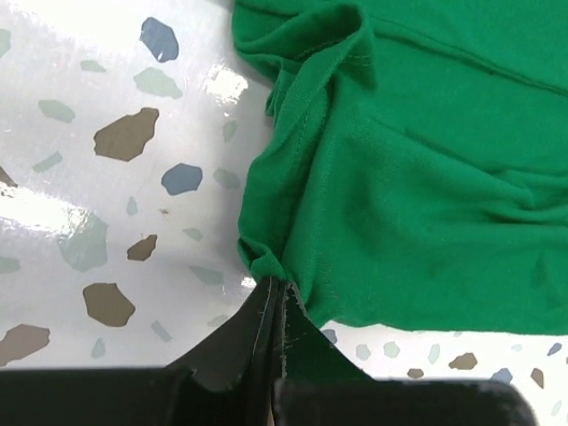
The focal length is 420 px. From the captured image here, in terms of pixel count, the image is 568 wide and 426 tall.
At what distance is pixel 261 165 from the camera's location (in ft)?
0.55

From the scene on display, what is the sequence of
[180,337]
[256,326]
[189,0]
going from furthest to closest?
1. [180,337]
2. [189,0]
3. [256,326]

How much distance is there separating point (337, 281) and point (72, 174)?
0.12 metres

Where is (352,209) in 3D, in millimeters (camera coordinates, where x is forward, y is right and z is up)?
(186, 31, 2)

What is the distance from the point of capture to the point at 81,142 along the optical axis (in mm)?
154

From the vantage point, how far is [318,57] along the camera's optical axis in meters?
0.16

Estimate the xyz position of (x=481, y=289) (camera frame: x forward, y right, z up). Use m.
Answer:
(0.217, 0.105, -0.041)

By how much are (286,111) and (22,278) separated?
116 mm

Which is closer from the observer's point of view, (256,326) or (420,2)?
(256,326)

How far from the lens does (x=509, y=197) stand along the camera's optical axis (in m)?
0.20

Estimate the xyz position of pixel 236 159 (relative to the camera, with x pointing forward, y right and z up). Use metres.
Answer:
(0.171, -0.019, 0.021)

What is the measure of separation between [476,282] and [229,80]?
0.521ft

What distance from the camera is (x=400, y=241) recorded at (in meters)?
0.19

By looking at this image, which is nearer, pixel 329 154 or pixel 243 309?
pixel 243 309

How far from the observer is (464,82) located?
189 mm

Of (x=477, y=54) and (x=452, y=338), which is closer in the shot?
(x=477, y=54)

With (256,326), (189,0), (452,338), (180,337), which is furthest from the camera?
(452,338)

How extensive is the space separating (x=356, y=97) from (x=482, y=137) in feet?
0.23

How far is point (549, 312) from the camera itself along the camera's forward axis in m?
0.23

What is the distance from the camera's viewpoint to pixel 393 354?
0.21 meters

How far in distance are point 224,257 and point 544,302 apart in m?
0.18

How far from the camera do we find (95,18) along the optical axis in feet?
0.49

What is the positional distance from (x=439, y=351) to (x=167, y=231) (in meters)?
0.15
